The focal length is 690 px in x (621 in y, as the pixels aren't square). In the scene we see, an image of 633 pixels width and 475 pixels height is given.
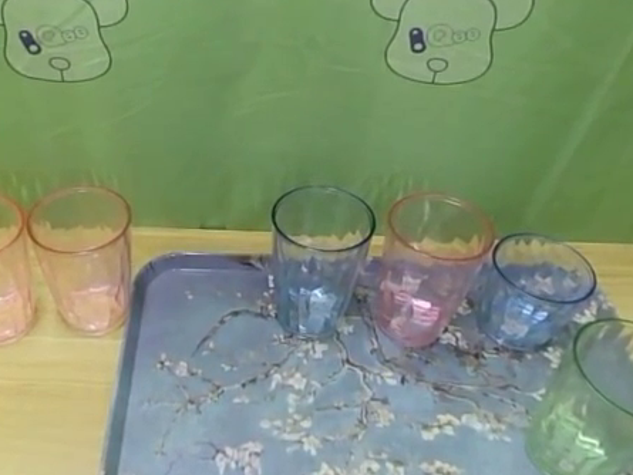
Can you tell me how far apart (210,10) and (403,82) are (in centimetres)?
17.7

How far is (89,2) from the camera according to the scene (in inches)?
19.23

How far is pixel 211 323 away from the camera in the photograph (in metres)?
0.647

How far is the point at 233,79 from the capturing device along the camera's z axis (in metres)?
0.574

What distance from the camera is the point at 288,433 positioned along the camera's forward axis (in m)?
0.581

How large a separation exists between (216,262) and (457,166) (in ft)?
0.843

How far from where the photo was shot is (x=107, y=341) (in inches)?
24.07

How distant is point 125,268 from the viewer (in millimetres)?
588

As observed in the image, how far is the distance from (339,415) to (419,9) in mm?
366

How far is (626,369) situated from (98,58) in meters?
0.520

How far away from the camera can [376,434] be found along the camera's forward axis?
0.589 metres

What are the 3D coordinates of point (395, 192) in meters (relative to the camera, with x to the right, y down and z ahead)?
(0.077, -0.051, 0.700)

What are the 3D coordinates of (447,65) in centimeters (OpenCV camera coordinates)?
(10.8, -15.7, 56.4)

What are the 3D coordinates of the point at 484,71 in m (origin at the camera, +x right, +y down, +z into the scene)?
(0.139, -0.152, 0.572)

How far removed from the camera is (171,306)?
0.653 meters

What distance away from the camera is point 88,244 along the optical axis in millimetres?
591
